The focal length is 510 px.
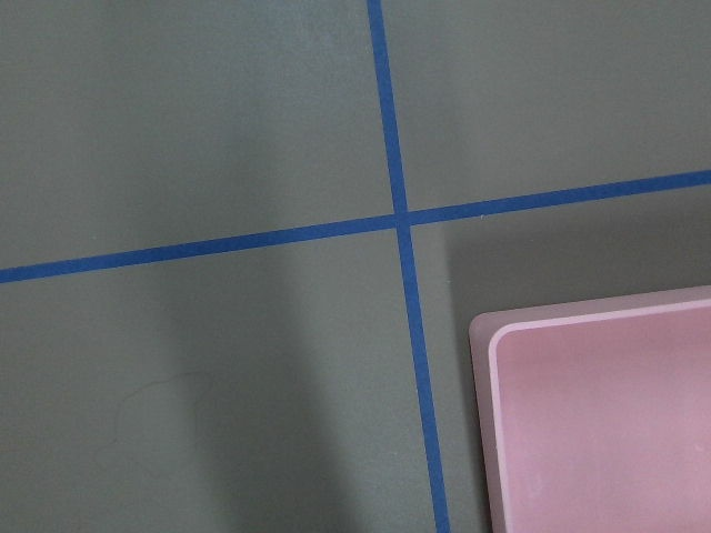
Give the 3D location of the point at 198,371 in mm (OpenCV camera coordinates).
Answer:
(-116, 78, 375)

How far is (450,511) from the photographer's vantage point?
0.374 m

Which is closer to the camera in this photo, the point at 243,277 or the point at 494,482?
the point at 494,482

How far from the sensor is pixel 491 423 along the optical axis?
30.0cm

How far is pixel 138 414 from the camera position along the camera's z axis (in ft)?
1.236

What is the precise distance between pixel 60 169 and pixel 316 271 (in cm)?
19.9

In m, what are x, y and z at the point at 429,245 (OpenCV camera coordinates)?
(0.052, -0.014, 0.367)

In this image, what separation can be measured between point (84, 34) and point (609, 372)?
0.445 metres

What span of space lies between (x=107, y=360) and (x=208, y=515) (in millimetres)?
137

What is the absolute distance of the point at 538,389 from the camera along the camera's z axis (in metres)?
0.366

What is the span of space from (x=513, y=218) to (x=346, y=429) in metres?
0.194

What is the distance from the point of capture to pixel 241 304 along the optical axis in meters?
0.372

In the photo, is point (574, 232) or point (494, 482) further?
point (574, 232)

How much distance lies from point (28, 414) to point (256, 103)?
284mm

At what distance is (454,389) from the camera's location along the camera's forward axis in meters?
0.371

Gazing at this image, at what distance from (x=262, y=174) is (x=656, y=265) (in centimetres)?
28.7

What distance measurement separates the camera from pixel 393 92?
1.193 ft

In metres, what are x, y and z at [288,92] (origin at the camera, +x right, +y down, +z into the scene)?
(-0.049, -0.122, 0.365)

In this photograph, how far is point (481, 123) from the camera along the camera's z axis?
1.191 ft

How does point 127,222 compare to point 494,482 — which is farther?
point 127,222

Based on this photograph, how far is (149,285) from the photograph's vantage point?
0.373 m
